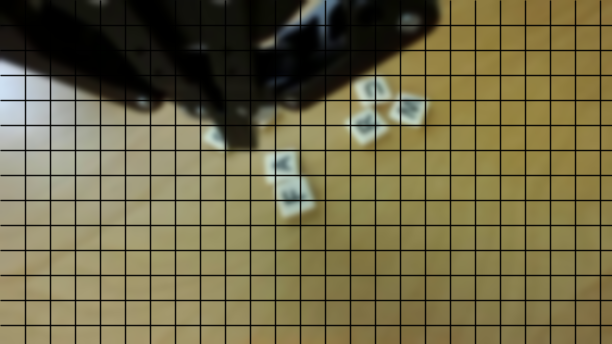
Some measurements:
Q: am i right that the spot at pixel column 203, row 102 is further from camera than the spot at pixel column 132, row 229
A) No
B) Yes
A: A
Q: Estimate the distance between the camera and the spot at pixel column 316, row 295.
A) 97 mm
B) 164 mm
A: B
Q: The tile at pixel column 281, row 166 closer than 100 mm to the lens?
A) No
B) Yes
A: A
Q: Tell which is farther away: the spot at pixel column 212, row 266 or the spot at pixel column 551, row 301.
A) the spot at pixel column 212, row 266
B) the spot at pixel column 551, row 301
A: A
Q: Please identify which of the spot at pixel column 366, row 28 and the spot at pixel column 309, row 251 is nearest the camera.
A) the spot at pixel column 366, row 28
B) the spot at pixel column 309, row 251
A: A
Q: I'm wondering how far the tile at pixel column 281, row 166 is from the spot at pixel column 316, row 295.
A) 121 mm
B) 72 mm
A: B
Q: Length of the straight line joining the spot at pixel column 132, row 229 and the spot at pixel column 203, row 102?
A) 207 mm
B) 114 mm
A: B
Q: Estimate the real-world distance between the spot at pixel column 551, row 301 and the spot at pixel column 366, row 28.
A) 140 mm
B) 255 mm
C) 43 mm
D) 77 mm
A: A
